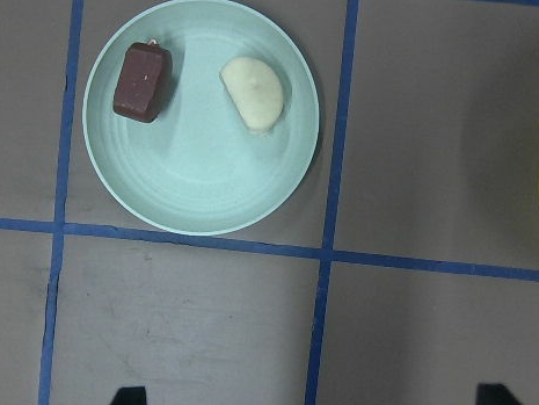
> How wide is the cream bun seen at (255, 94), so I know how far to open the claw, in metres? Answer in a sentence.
From the image, the width of the cream bun seen at (255, 94) is estimated at 0.041 m.
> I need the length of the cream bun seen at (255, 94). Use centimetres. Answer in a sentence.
The physical length of the cream bun seen at (255, 94) comes to roughly 6.2 cm.
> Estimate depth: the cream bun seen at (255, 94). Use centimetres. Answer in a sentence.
The cream bun seen at (255, 94) lies at roughly 43.5 cm from the camera.
